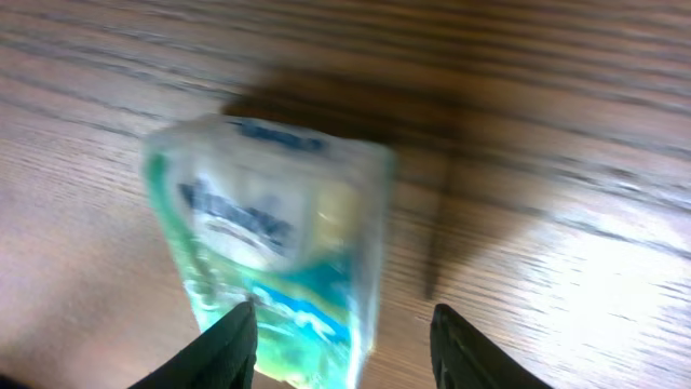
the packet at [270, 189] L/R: left
